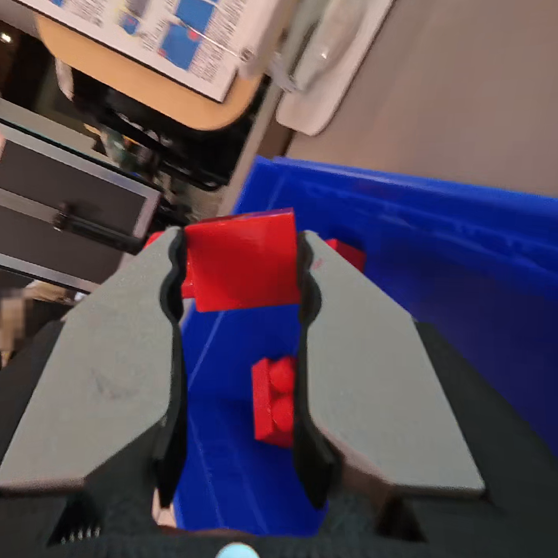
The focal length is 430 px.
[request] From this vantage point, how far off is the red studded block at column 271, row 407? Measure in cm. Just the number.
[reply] 32.8
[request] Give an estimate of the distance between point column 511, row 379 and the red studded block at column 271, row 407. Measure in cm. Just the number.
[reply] 16.8
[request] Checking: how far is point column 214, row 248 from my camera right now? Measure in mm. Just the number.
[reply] 147
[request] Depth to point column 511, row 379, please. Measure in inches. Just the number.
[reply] 8.6
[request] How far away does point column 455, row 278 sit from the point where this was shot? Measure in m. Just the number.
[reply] 0.264
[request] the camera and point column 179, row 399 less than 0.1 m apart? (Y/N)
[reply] Y
